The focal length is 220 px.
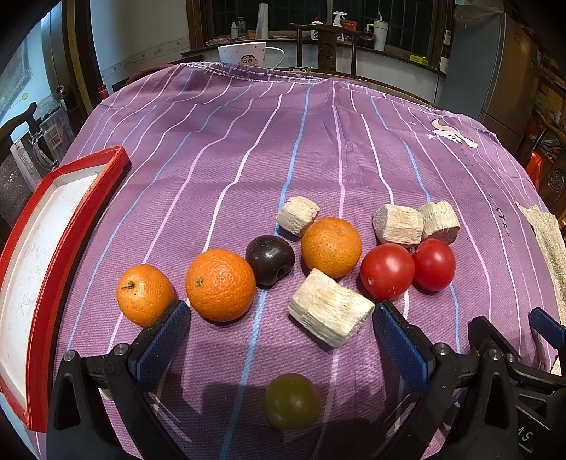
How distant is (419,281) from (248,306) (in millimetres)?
97

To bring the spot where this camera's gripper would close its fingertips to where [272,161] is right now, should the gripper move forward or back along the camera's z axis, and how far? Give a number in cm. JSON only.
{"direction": "forward", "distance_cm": 5.7}

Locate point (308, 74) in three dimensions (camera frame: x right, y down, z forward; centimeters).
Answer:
(8.2, -49.9, 51.9)

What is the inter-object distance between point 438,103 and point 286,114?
1785 mm

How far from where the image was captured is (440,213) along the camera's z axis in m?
0.117

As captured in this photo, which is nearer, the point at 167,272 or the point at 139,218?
the point at 167,272

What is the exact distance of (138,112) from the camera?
271 millimetres

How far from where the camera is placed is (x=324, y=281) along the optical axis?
96mm

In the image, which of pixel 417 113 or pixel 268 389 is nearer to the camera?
pixel 268 389

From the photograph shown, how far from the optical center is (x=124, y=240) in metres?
0.137

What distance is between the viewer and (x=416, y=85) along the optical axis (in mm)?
1111

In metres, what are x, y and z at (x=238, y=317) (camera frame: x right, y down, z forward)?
(-0.021, 0.039, 0.101)

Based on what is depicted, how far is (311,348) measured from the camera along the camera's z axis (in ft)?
0.323

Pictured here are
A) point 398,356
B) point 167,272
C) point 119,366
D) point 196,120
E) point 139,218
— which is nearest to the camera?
point 119,366

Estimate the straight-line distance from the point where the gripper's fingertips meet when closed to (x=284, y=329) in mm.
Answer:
28

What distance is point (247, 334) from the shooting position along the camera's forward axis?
10.3 centimetres

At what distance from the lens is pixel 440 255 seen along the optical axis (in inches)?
3.97

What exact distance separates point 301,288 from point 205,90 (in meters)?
0.435

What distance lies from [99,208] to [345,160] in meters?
0.241

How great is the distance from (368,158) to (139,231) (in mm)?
216

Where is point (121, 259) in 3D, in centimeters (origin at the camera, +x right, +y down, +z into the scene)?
(-11.8, 1.6, 12.7)

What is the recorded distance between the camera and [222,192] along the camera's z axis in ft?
0.538

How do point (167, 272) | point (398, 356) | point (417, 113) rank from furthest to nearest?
point (417, 113)
point (167, 272)
point (398, 356)

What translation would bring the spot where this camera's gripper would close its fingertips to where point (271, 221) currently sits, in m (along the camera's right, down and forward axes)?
(-0.007, -0.046, 0.016)

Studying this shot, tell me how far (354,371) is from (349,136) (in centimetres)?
22.1

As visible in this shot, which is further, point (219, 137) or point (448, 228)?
point (219, 137)

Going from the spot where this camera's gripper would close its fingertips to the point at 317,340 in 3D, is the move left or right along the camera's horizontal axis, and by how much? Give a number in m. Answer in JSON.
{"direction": "right", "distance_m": 0.018}
